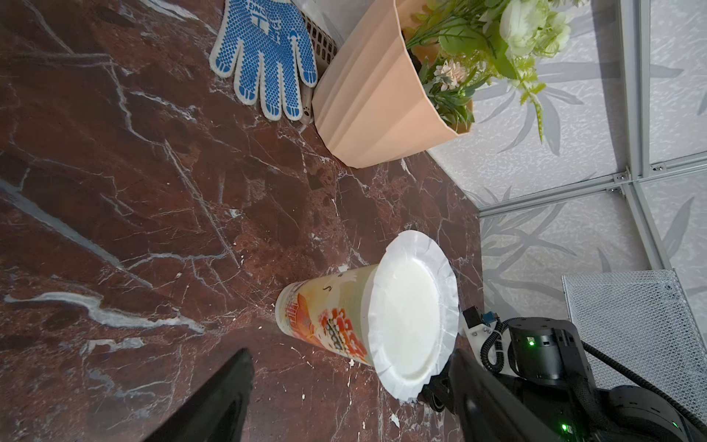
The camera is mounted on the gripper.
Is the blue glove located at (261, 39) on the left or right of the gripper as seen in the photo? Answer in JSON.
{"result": "left"}
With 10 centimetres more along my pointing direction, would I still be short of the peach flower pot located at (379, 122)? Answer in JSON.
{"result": true}
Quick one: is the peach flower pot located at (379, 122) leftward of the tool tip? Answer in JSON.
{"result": false}
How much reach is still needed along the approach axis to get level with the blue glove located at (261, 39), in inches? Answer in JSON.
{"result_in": 14.0}
